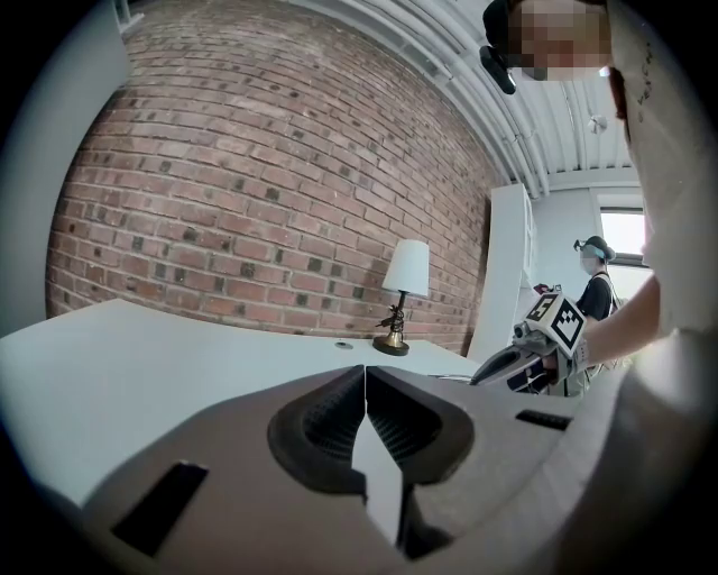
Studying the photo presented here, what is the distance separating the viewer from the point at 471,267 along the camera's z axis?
1.034m

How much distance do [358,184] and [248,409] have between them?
2.168ft

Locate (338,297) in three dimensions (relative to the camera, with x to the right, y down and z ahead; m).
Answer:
(-0.078, 0.041, 0.576)

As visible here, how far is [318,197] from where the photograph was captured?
50.0 cm

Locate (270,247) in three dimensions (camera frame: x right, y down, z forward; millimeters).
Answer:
(-262, -109, 452)

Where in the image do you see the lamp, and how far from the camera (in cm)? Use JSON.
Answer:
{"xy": [407, 274], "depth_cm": 51.2}

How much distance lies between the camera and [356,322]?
624 millimetres

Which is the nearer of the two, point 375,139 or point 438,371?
point 438,371

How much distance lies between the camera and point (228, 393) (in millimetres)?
184

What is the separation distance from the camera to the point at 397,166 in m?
0.641

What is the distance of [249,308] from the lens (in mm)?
438

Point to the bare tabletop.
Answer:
(135, 359)

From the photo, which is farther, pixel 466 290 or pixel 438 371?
pixel 466 290

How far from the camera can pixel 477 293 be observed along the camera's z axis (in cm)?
112.5

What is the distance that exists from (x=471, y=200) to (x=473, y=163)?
1.204 feet

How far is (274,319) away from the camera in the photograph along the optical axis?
47.7 centimetres

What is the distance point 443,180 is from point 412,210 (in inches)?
14.12

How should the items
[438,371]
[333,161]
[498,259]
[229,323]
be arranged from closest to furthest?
[229,323] < [438,371] < [333,161] < [498,259]

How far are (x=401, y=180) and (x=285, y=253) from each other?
56.9 centimetres
